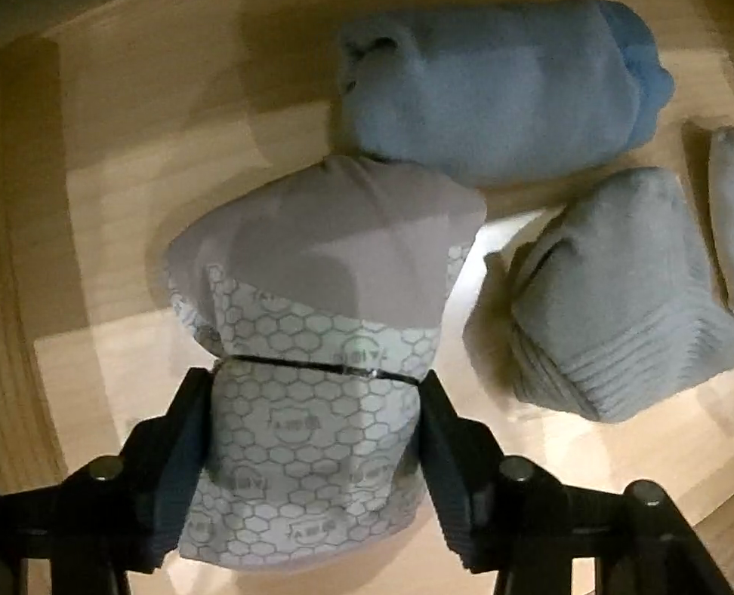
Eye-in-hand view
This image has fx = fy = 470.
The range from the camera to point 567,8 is 10.5 cm.
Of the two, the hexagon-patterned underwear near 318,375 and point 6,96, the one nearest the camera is the hexagon-patterned underwear near 318,375.
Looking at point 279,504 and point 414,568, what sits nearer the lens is point 279,504.
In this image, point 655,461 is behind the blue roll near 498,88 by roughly 5.7 cm.
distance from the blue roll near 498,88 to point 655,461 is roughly 16.1 cm
